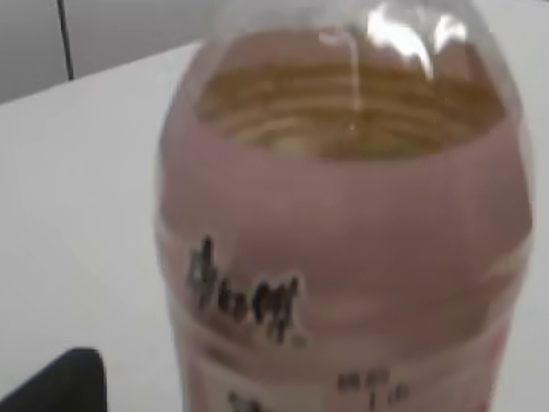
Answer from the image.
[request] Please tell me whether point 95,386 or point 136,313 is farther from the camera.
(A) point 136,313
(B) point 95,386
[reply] A
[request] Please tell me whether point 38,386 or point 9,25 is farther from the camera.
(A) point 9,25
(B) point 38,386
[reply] A
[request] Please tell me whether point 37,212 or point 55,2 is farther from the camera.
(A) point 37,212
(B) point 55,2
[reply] B
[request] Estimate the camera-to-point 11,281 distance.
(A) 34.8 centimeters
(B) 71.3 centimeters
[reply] A
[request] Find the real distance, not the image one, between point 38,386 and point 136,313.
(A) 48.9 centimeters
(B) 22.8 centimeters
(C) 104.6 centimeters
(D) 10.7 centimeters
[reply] B
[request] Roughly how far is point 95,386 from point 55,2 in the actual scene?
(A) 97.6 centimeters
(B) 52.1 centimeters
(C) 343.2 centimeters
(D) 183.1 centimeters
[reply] B
